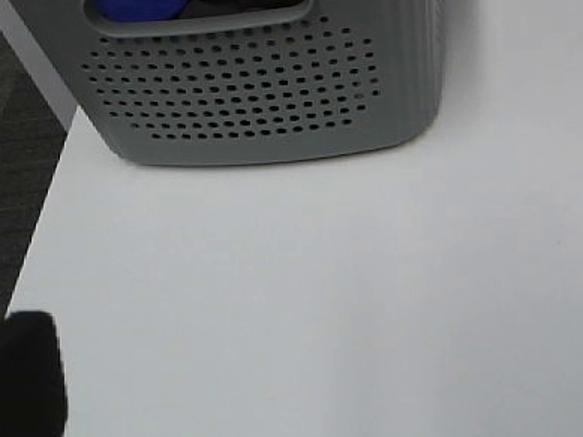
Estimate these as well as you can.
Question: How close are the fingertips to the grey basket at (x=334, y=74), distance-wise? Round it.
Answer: 31 centimeters.

